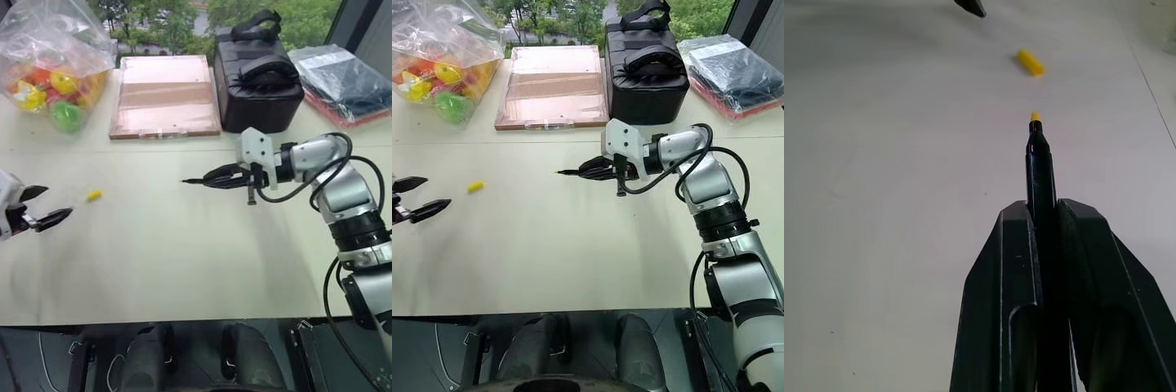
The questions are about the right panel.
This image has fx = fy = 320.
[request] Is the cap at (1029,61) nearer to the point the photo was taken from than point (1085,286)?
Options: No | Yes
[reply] No
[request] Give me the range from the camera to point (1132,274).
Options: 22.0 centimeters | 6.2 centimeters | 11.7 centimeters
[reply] 6.2 centimeters
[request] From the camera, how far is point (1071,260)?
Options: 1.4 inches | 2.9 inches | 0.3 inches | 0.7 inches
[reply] 2.9 inches
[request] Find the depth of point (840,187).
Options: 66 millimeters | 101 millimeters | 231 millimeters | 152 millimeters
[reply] 231 millimeters
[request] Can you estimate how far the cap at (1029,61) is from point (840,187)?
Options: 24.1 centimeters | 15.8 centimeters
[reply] 24.1 centimeters
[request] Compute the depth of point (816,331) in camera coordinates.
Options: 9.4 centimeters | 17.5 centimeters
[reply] 17.5 centimeters
